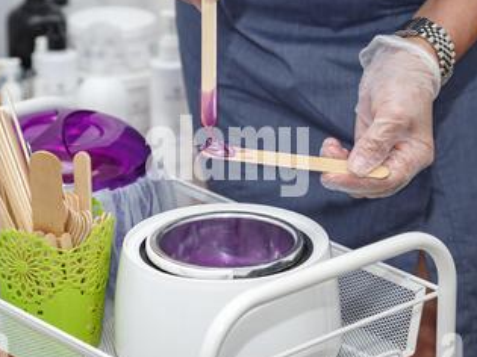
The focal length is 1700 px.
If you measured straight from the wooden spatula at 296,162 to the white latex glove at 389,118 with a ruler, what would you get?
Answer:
Roughly 0.12 metres in a straight line.
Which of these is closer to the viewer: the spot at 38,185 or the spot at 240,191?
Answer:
The spot at 38,185, it seems.
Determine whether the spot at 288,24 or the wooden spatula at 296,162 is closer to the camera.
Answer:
The wooden spatula at 296,162 sits closer.
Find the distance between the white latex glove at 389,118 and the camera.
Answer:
Looks like 1.37 metres.
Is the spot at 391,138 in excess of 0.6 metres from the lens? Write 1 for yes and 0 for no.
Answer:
1
